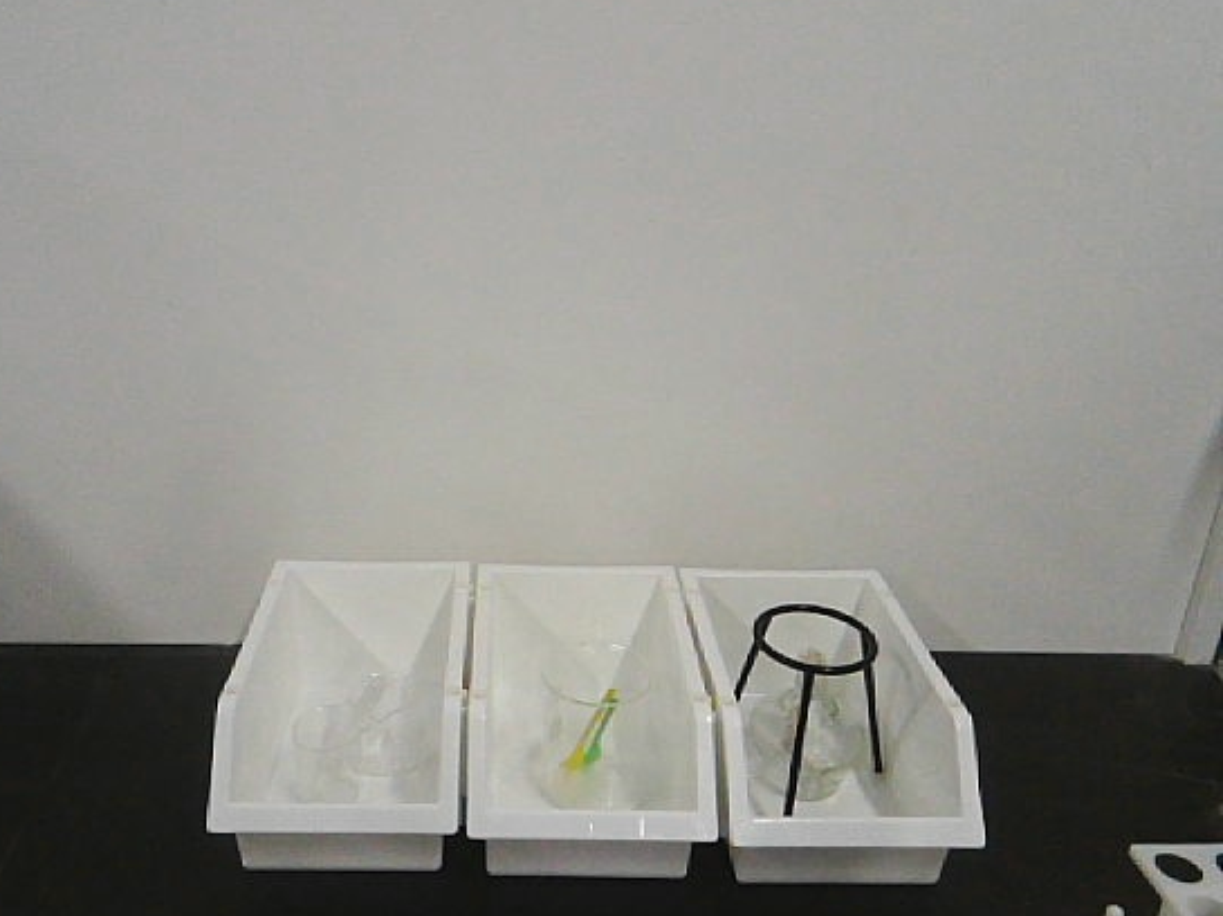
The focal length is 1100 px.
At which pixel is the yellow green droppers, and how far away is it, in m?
(589, 746), 0.787 m
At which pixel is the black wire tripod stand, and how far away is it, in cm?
(779, 611), 85.2 cm
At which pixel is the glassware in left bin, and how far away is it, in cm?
(337, 755), 80.4 cm
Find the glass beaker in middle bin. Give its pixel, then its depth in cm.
(595, 694), 88.0 cm
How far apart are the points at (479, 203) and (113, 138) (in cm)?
26.7
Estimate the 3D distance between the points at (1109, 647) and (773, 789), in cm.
37.4
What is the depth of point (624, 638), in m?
0.870
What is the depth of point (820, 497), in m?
0.898
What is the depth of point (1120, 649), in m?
0.952
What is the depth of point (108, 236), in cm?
83.0
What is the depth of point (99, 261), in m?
0.837
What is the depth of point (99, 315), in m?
0.852
